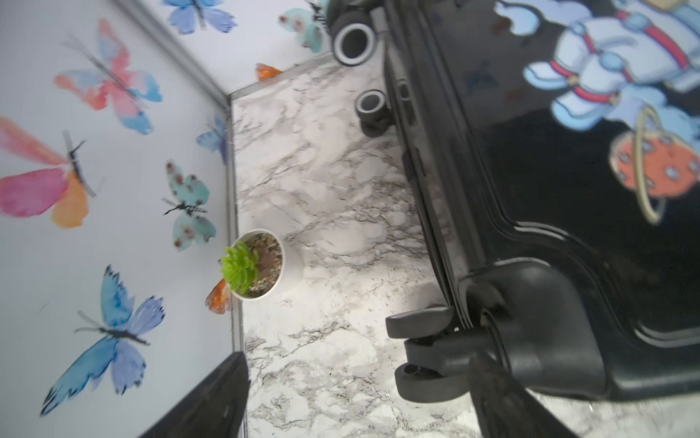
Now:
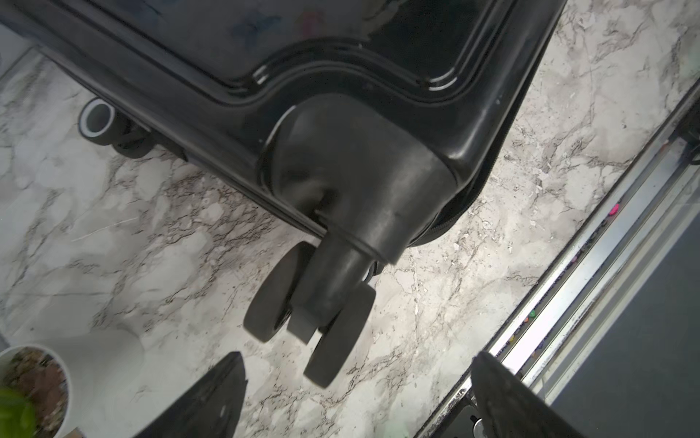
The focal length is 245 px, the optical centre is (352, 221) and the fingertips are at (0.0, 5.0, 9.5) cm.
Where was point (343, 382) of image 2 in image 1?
[424, 418]
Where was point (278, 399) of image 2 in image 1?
[367, 386]
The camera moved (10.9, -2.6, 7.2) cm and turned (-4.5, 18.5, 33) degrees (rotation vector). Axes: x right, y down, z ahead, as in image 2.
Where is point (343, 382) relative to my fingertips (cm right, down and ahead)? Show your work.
In image 1: (424, 418)
Lens distortion: small, but non-square pixels can throw off triangulation
Depth ≈ 30.0 cm
Right of the camera ≈ -1.0 cm
Down from the camera ≈ 18.3 cm
Offset = (right, down, depth) − fingertips = (-1.0, 18.3, 30.0) − (0.0, 5.0, 9.5) = (-1.0, 13.3, 20.5) cm
Would the fingertips close on that exact spot? no
